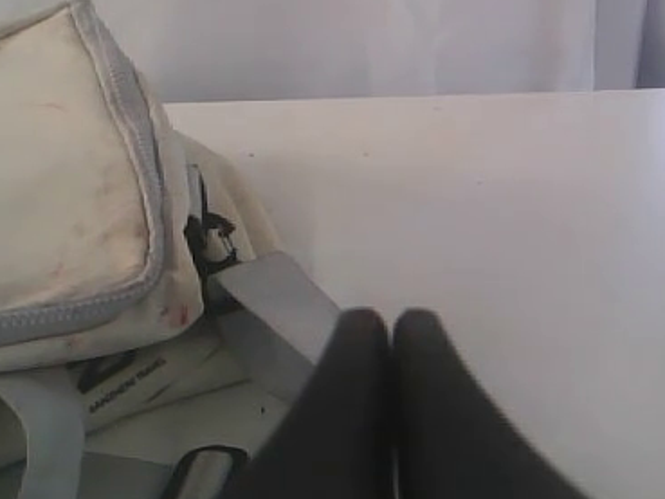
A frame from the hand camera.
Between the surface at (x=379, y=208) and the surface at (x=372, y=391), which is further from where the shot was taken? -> the surface at (x=379, y=208)
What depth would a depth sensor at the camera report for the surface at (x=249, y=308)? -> ~0.395 meters
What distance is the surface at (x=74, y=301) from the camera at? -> ~0.367 meters
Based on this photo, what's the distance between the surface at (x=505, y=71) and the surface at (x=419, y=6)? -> ~0.108 meters
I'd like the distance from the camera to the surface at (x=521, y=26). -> ~0.800 meters
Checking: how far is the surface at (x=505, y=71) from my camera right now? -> ~0.822 meters
